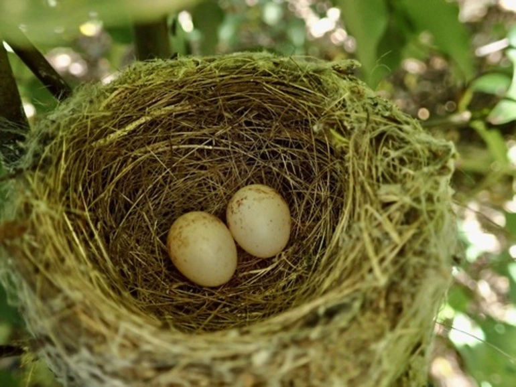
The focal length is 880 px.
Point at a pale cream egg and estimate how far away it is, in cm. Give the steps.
Position in the image: (202, 248)
Endpoints: (179, 216), (226, 282)
Span in pixels = √((226 − 179)² + (282 − 216)²) = 81 px
Physical span ≈ 1.9 cm
Distance = focal length × physical span / span in pixels = 880 × 1.9 / 81 = 20.6 cm
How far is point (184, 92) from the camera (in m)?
0.204
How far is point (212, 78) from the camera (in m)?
0.202
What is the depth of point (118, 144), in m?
0.203
